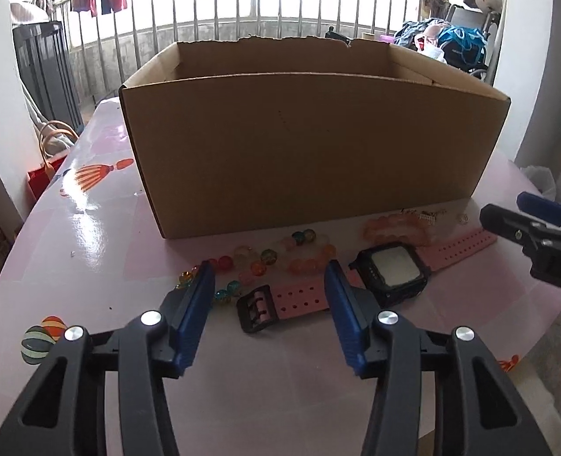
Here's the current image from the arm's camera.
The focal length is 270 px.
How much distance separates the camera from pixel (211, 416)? 108 mm.
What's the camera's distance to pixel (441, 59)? 836 mm.
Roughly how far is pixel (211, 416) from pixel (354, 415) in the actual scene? 71 mm.
